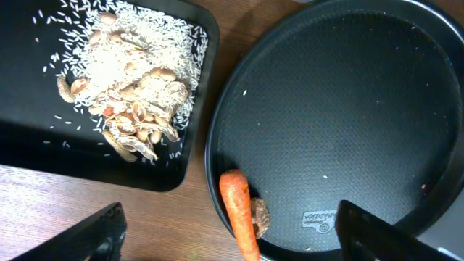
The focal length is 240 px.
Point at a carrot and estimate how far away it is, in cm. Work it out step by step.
Location: (233, 181)
Edge pixels: (229, 218), (251, 214)
Span in pixels = √((251 − 229)² + (218 − 214)²) = 22 px
Real span ≈ 2.6 cm
Distance from the camera = focal length × real span / span in pixels = 240 × 2.6 / 22 = 28.4 cm
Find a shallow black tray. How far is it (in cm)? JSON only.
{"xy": [31, 101], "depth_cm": 24.5}
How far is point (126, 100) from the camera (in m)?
0.242
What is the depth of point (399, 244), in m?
0.062
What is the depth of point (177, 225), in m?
0.310
